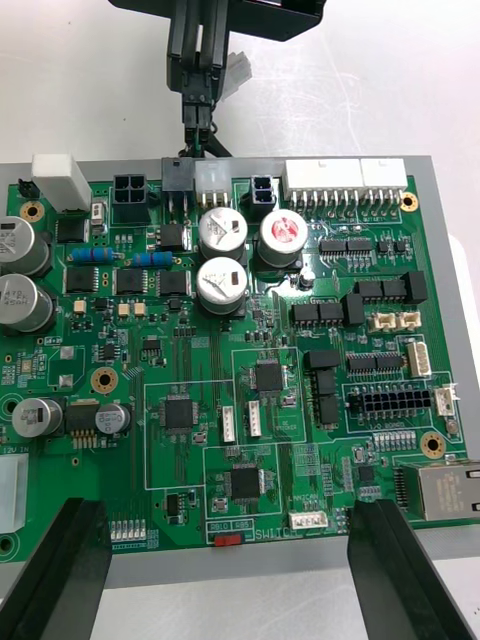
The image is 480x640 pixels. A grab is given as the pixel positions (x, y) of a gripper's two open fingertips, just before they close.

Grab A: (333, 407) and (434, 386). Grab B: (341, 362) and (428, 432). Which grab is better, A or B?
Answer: A

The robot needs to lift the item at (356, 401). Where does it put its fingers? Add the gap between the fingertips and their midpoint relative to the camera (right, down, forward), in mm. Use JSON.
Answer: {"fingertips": [[308, 421], [459, 383]], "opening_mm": 60, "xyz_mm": [55, 30, 143]}

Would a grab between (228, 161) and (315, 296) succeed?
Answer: Yes

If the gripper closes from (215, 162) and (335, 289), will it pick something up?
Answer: Yes

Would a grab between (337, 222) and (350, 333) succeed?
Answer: No

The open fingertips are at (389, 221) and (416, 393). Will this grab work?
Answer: No

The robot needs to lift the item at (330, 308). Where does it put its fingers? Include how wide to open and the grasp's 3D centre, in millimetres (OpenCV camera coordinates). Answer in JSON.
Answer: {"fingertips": [[400, 247], [413, 361]], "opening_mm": 46, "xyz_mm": [68, -7, 154]}

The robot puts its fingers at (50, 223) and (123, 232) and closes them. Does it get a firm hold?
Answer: No

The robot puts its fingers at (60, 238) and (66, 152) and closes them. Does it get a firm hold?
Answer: Yes

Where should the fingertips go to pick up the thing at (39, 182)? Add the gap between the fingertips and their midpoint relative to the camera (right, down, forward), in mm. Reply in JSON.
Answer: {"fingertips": [[32, 188], [103, 199]], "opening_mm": 28, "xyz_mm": [-65, -50, 152]}

